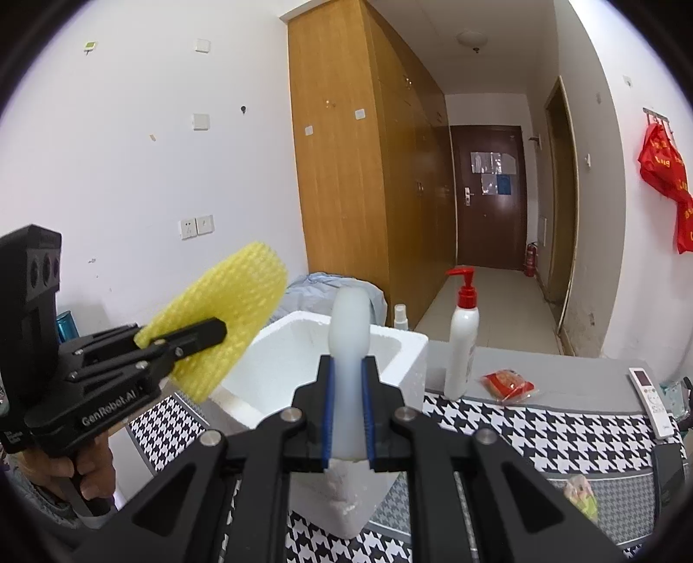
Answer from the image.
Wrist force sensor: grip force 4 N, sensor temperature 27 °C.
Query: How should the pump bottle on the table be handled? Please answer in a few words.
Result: Keep upright; avoid pressing the pump.
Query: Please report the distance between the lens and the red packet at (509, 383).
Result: 13.3 inches
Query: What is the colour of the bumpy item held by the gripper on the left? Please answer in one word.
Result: Yellow
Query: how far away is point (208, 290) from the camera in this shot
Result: 6.0 inches
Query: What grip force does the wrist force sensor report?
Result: The wrist force sensor reports a grip force of 4 N.
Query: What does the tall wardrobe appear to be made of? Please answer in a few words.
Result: Wood or wood-effect panels.
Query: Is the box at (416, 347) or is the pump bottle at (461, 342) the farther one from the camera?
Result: the pump bottle
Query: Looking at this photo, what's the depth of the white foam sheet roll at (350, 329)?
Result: 5.4 inches
